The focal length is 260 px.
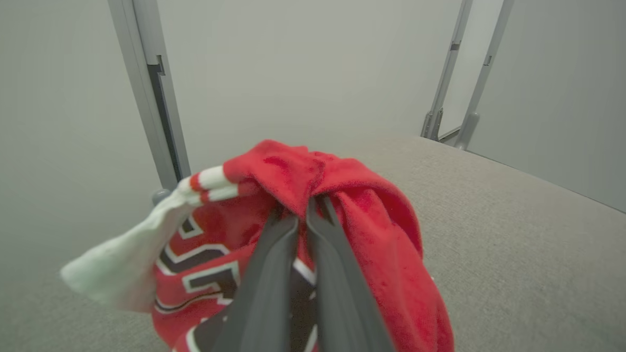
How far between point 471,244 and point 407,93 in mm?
776

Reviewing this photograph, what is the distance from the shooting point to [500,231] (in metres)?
0.286

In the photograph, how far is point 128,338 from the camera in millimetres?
168

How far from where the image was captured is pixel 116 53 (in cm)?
37.3

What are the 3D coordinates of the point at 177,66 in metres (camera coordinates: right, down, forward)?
(-0.236, -0.192, 0.436)

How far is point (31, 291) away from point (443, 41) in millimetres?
1135

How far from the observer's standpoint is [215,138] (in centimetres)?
54.3

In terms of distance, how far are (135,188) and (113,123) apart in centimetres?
13.2

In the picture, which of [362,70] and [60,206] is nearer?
[60,206]

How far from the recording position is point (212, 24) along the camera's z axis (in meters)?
0.438

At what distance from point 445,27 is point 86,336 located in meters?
1.119

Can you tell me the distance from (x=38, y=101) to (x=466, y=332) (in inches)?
22.45

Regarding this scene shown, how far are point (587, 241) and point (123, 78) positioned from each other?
0.668 metres

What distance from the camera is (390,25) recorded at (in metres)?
0.709

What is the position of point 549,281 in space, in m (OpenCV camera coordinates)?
(0.220, 0.098, 0.236)

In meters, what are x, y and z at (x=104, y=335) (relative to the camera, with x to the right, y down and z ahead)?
(-0.142, 0.109, 0.168)

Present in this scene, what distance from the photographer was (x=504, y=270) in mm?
240

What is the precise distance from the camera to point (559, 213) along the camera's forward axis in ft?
1.074

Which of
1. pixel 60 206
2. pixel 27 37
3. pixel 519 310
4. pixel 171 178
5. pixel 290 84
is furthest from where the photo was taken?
pixel 290 84

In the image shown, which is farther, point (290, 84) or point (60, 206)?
point (290, 84)

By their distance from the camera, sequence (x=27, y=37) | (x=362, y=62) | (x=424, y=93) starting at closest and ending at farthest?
(x=27, y=37) < (x=362, y=62) < (x=424, y=93)

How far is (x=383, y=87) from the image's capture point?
0.820 metres

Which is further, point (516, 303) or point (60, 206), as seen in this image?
point (60, 206)
